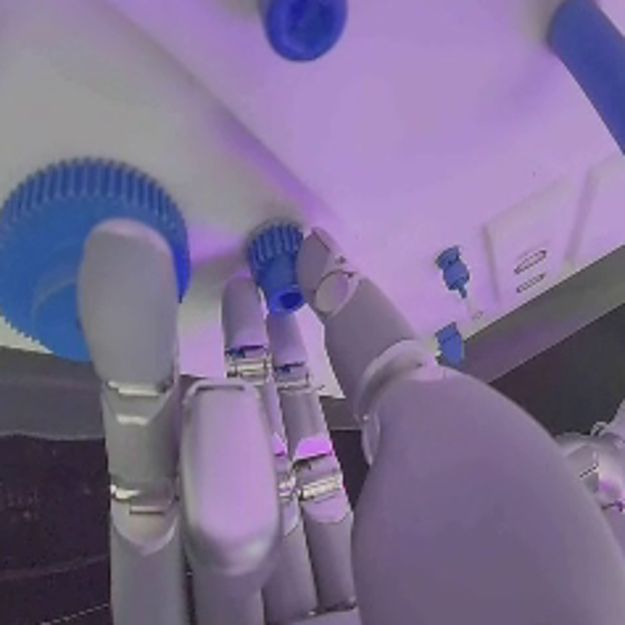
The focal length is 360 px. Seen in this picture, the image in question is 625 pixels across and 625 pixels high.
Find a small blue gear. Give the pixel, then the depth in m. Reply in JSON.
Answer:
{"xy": [278, 254], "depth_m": 0.125}

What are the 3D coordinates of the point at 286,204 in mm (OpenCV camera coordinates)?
(-9, -29, 121)

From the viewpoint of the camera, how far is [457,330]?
274 millimetres

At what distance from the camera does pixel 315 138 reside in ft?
0.29

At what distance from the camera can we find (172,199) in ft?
0.33

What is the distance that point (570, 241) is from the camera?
0.659 feet

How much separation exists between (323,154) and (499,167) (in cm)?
8.4

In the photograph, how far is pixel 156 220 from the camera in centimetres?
9.1

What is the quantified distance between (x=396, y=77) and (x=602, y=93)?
49 mm

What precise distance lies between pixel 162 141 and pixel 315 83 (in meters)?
0.04

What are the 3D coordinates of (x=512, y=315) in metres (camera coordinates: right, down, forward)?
(0.199, -0.004, 0.319)

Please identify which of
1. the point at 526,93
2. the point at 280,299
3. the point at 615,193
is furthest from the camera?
the point at 615,193

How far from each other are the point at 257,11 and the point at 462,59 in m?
0.05

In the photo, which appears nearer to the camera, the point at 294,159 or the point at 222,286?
the point at 294,159

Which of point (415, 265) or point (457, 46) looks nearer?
point (457, 46)

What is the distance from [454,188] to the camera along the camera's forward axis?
134 mm

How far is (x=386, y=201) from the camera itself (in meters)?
0.13

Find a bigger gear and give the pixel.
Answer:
(43, 236)

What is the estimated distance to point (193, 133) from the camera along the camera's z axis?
0.292 feet
